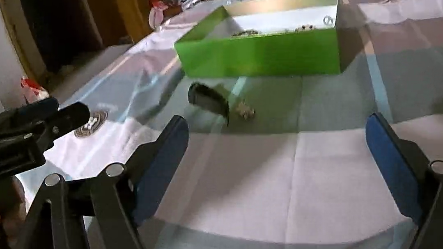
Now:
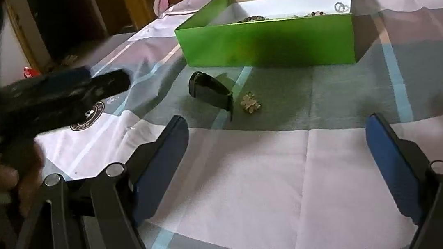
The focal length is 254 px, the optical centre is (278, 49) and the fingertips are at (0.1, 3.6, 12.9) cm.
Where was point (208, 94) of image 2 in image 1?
[206, 102]
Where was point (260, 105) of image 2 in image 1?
[253, 112]
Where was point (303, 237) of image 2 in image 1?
[293, 226]
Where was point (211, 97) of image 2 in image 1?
[209, 104]
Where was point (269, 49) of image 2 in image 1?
[262, 61]
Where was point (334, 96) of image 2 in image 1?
[321, 102]
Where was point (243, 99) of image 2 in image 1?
[238, 106]
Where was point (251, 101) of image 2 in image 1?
[245, 108]
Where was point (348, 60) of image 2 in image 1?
[334, 70]
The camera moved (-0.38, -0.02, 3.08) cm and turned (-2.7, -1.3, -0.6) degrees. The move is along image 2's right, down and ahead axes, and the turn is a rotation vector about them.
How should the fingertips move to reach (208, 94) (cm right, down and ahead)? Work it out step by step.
Same point in image 1: (206, 102)
Lens distortion: small
Corrected for the turn = (206, 102) rotated by (2.7, 1.3, 0.6) degrees = (212, 89)
Shift in y = 89 - 94 = -5 px, too small to triangulate
Depth ~ 30.8 cm
Right of the camera ~ -8.9 cm
Down from the camera ~ 5.7 cm
From the fingertips = (right, down, depth) - fingertips = (-8.9, 5.7, 30.8) - (0.1, 3.6, 12.9) = (-9.0, 2.1, 17.9) cm
Would the fingertips close on that exact spot? no
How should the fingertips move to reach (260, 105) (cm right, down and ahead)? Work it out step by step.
Same point in image 1: (253, 112)
Lens distortion: small
Corrected for the turn = (253, 112) rotated by (2.7, 1.3, 0.6) degrees = (258, 99)
Shift in y = 99 - 105 = -6 px, too small to triangulate
Depth ~ 29.6 cm
Right of the camera ~ -2.2 cm
Down from the camera ~ 6.7 cm
From the fingertips = (right, down, depth) - fingertips = (-2.2, 6.7, 29.6) - (0.1, 3.6, 12.9) = (-2.3, 3.1, 16.7) cm
Would the fingertips close on that exact spot? no
